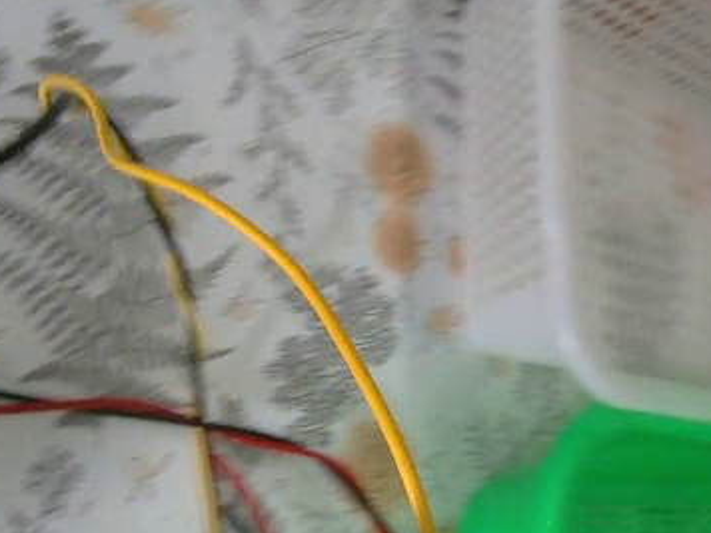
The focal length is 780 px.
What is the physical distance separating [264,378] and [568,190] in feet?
0.468

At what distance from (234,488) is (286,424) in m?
0.033

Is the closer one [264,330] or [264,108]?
[264,330]

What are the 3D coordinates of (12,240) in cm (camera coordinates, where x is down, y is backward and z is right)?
(-0.9, -28.4, -11.9)

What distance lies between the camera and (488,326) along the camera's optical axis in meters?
0.348

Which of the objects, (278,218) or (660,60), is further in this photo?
(660,60)

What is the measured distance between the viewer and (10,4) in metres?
0.303

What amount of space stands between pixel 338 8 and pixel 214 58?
0.077m

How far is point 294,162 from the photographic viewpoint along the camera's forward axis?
353 mm

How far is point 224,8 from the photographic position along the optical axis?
1.156 ft

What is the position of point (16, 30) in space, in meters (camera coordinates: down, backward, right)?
(-0.087, -0.302, -0.124)

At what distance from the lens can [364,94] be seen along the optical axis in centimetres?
38.3

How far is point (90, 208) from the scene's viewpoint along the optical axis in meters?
0.301

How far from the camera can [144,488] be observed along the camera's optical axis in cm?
28.8

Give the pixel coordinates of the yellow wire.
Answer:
(288, 262)

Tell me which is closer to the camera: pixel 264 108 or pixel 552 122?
pixel 552 122

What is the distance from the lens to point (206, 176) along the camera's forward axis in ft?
1.081

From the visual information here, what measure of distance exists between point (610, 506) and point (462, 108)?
22.9 cm
